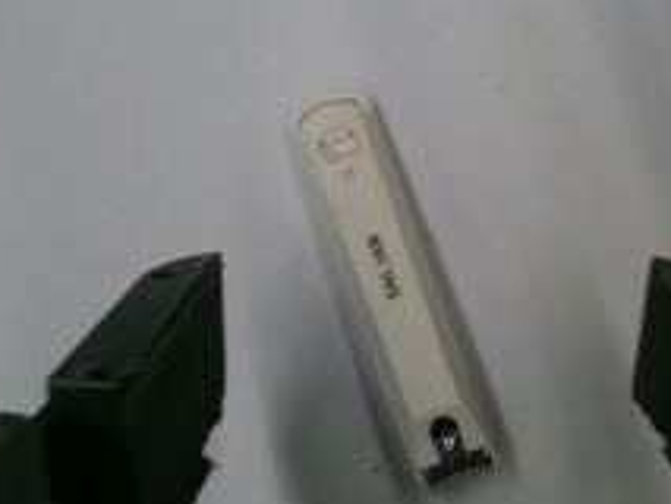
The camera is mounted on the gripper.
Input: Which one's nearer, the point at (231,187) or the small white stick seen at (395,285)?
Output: Pretty sure it's the small white stick seen at (395,285).
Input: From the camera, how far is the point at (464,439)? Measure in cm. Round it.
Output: Around 11 centimetres.
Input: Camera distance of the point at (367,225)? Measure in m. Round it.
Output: The depth is 0.12 metres.
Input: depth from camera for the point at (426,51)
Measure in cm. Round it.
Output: It's roughly 14 centimetres from the lens.
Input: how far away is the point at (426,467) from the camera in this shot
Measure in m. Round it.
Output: Somewhere near 0.11 metres.
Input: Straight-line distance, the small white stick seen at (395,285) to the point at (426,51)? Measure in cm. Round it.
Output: My estimate is 5 centimetres.
